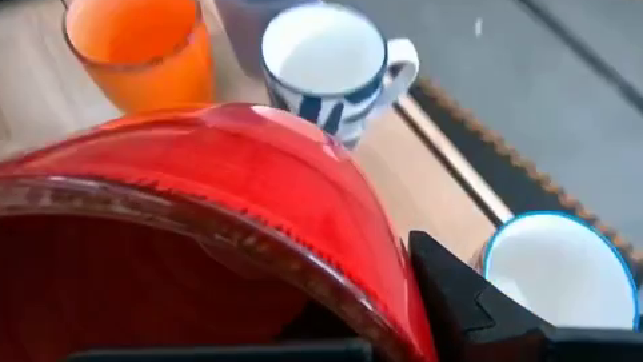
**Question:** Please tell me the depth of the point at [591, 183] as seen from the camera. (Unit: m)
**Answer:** Somewhere near 1.30 metres.

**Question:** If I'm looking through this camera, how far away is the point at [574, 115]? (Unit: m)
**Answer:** The point at [574, 115] sits about 1.41 metres away.

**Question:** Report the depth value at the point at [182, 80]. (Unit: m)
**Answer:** Roughly 0.30 metres.

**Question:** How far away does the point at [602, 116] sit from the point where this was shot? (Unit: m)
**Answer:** Maybe 1.41 metres.

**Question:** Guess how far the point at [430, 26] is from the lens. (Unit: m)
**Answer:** It's about 1.58 metres away.

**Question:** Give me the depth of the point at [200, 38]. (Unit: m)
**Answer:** 0.30 metres from the camera.

